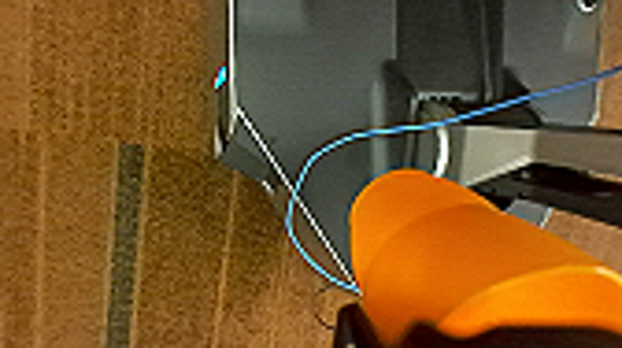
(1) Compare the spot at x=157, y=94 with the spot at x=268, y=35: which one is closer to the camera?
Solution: The spot at x=268, y=35 is nearer the lens.
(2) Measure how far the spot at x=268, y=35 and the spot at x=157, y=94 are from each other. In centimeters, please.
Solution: Somewhere around 33.4 cm.
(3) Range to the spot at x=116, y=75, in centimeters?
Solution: Depth: 61.0 cm.
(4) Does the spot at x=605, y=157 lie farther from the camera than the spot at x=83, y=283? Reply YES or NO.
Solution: NO
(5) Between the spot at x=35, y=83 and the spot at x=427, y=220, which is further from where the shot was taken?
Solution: It's the spot at x=35, y=83.
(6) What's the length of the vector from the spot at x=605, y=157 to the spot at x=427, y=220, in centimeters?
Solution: Somewhere around 20.7 cm.
